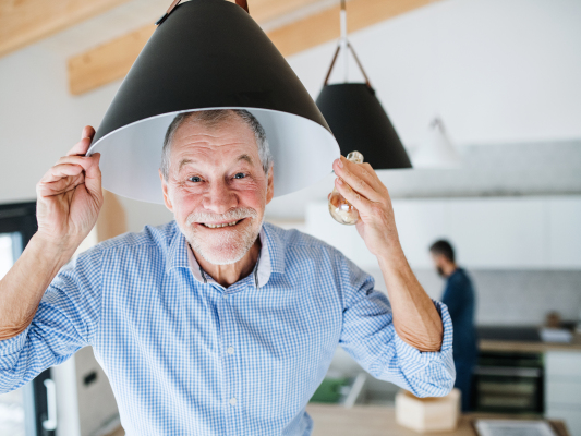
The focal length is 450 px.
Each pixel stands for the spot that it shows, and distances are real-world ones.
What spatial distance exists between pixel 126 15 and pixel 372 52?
8.20ft

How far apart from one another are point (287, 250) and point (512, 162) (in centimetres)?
414

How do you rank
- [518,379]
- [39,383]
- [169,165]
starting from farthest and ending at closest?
[518,379], [39,383], [169,165]

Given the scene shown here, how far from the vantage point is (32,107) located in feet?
8.07

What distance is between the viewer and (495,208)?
14.1 feet

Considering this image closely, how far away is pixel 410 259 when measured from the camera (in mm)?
4581

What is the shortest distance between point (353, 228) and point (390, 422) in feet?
7.01

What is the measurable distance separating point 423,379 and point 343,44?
96 centimetres

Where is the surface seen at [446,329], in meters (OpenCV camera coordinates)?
(0.36, 0.26, 1.08)

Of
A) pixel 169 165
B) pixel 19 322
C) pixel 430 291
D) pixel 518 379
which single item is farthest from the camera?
pixel 430 291

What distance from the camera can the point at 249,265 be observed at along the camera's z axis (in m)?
1.25

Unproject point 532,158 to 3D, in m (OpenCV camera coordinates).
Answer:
(2.42, -0.59, 4.64)

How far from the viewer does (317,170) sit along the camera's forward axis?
1.04 metres

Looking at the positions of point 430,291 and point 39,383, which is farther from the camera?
point 430,291

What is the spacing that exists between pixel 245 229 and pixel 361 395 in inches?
149

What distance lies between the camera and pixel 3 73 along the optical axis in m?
2.25

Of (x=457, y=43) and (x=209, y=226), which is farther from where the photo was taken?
(x=457, y=43)

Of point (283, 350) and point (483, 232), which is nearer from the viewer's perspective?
point (283, 350)

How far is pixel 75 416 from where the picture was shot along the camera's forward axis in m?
2.95

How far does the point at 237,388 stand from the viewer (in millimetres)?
1089

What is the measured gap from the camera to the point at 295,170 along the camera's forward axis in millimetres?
1142

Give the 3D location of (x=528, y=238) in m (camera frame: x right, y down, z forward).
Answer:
(2.18, 0.19, 4.25)

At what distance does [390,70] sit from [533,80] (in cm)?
128
